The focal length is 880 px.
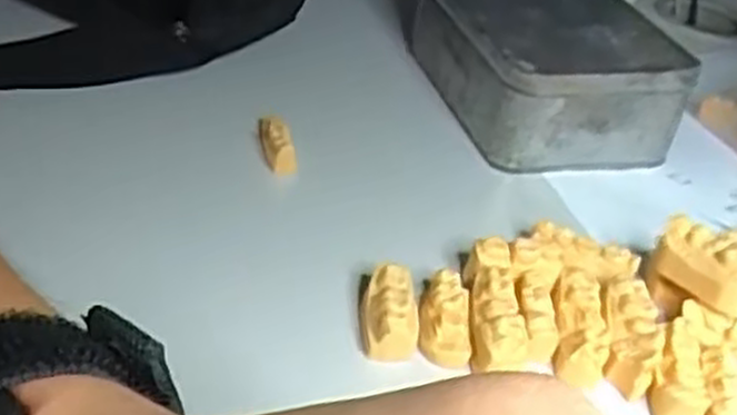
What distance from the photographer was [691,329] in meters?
0.31

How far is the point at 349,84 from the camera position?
47.8 cm

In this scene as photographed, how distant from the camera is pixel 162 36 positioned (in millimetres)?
408

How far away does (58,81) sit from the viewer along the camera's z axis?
38.4 cm

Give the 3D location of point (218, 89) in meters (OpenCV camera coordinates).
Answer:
(-0.076, -0.060, 0.440)

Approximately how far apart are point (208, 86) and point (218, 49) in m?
0.02

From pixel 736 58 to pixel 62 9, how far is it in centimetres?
40.0

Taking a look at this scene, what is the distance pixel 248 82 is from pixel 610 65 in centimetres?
17.8

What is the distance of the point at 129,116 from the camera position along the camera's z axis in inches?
16.87

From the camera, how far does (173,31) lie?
405 millimetres

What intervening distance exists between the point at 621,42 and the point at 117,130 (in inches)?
9.68

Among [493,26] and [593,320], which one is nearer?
[593,320]

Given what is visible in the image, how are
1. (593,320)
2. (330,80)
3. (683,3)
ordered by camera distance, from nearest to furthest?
(593,320)
(330,80)
(683,3)

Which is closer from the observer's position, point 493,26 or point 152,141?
point 493,26

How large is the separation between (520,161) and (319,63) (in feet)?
0.41

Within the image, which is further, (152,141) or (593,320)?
(152,141)

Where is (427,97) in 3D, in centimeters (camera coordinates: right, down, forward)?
(3.3, -6.3, 50.6)

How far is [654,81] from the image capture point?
38.9cm

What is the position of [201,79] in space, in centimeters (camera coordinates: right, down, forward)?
(-8.3, -6.3, 43.0)

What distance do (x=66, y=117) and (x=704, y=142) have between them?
310 millimetres

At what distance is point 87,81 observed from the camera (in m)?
0.39

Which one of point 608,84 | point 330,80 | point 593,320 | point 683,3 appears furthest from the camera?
point 683,3

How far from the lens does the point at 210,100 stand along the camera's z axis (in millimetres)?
444
